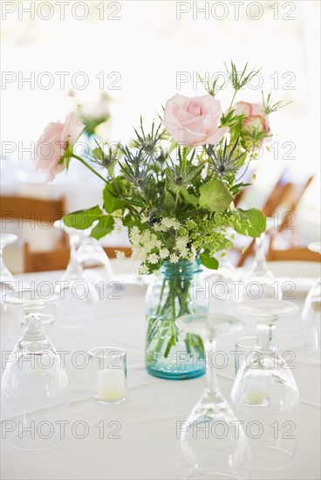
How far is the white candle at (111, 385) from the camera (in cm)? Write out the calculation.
Edge pixels: (111, 368), (111, 402)
Actual size ≈ 4.9 cm
Apparent size = 402 - 368 = 34 px
Focal length ≈ 1170 px
Distance from the camera = focal length · actual size / apparent size = 1170 · 4.9 / 34 = 168.6 cm
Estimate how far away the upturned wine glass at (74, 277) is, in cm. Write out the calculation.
Edge pixels: (61, 219), (77, 325)
Actual size ≈ 19.8 cm
Apparent size = √((77 - 61)² + (325 - 219)²) = 107 px
Distance from the camera = focal length · actual size / apparent size = 1170 · 19.8 / 107 = 216.5 cm
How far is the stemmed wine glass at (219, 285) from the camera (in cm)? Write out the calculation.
Edge pixels: (219, 256), (229, 315)
Actual size ≈ 10.8 cm
Apparent size = √((229 - 219)² + (315 - 256)²) = 60 px
Distance from the camera = focal length · actual size / apparent size = 1170 · 10.8 / 60 = 210.6 cm
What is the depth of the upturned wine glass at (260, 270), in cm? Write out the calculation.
Edge pixels: (267, 218), (267, 299)
Actual size ≈ 14.8 cm
Apparent size = 299 - 218 = 81 px
Distance from the camera = focal length · actual size / apparent size = 1170 · 14.8 / 81 = 213.8 cm
